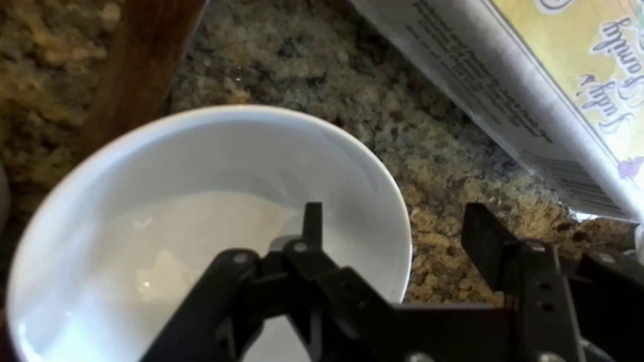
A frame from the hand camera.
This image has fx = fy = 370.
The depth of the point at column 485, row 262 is 14.1 centimetres.
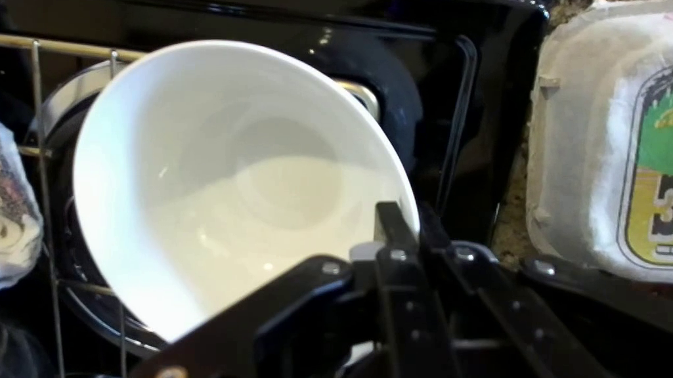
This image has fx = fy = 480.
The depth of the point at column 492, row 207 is 23.8 centimetres.
